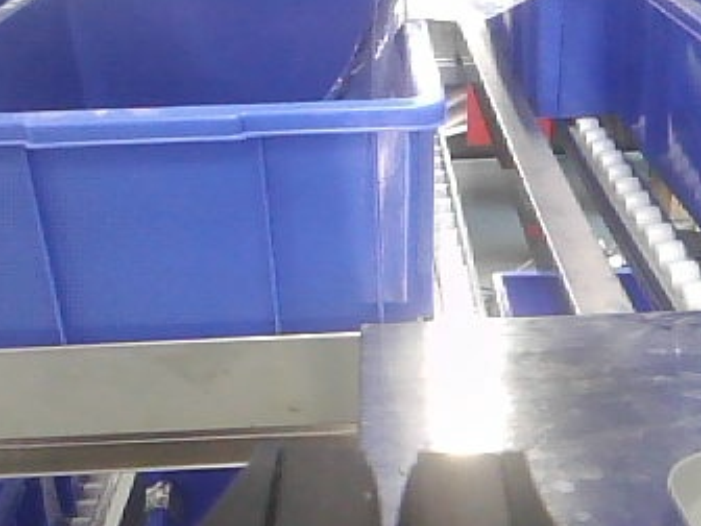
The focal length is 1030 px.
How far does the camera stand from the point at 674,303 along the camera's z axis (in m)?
0.73

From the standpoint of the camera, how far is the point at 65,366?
650 mm

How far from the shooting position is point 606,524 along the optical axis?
0.41m

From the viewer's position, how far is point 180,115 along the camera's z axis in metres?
0.58

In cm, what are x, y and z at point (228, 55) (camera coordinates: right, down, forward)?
(-11.9, -20.3, 102.0)

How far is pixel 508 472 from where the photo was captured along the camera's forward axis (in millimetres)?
113

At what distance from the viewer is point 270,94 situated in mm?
1035

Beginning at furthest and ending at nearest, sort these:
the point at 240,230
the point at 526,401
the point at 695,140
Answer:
the point at 695,140 > the point at 240,230 > the point at 526,401

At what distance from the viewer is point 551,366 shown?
556mm

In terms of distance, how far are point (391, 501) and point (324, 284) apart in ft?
0.73

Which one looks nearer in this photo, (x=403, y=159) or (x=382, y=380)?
(x=382, y=380)

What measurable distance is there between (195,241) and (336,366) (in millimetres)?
117

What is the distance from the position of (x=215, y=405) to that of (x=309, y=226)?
0.440 feet

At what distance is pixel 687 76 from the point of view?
32.09 inches

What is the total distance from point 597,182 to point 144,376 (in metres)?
0.49

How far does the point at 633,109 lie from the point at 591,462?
62.9 centimetres

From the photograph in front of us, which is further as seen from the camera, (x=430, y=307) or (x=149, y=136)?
(x=430, y=307)

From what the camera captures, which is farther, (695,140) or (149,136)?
(695,140)

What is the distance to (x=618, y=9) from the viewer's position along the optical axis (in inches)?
40.31

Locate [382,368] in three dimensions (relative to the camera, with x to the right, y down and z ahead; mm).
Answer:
(18, 57, 562)

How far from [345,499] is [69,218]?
0.54 meters

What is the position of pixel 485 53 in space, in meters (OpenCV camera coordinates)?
(0.161, -0.251, 1.241)

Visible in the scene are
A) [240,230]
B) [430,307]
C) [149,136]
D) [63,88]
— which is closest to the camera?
[149,136]
